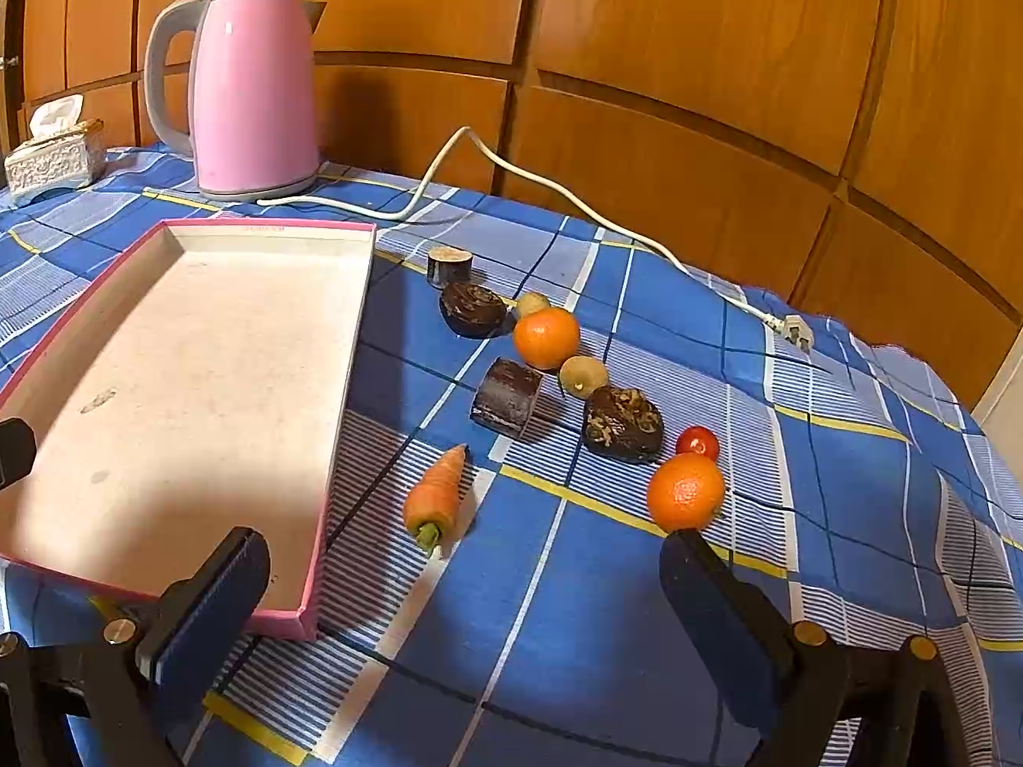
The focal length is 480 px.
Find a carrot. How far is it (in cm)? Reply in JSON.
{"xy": [437, 493], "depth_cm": 18.8}
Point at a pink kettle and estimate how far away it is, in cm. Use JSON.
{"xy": [246, 90], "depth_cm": 37.2}
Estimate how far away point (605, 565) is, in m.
0.19
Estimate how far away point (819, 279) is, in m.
0.44
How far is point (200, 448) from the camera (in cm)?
20.0
